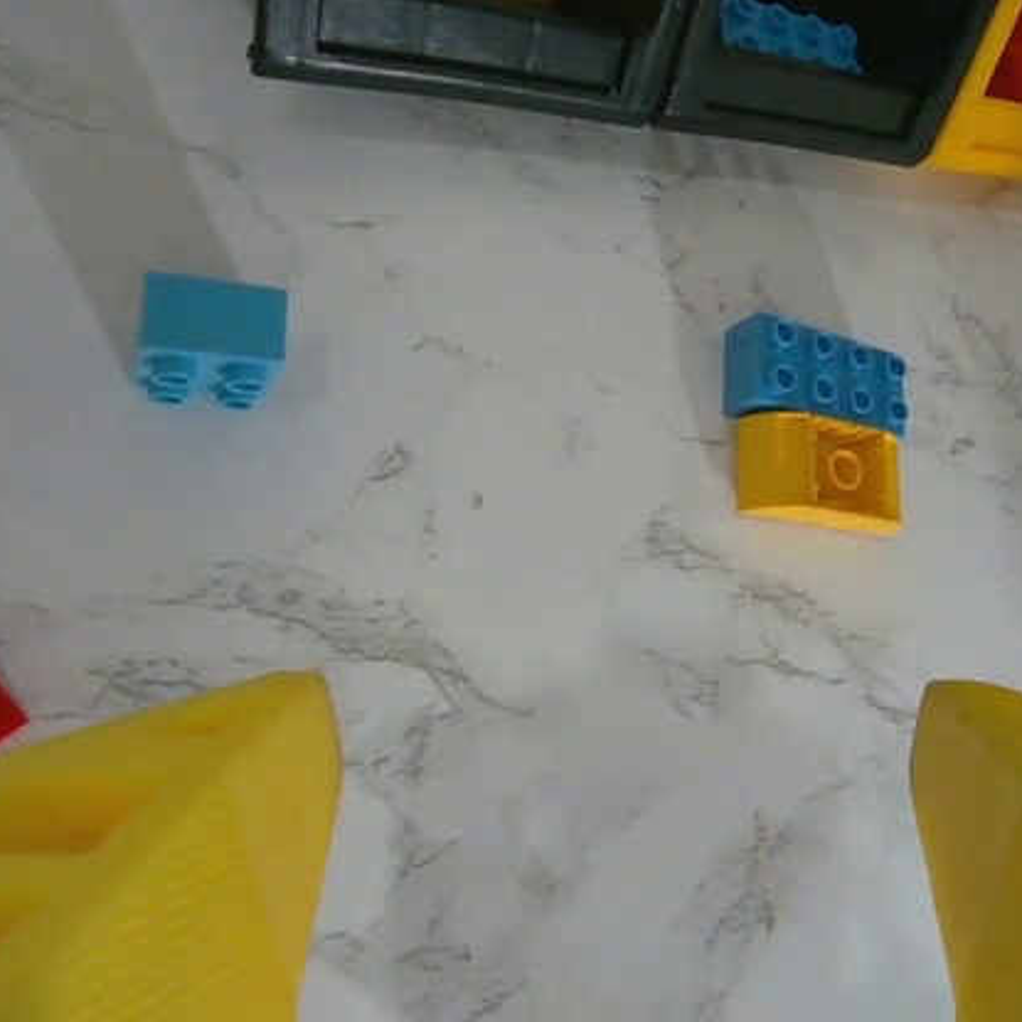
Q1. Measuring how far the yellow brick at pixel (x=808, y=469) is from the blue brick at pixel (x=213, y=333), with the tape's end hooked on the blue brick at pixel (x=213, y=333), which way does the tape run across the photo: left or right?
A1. right

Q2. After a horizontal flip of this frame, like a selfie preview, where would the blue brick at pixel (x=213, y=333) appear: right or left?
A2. right

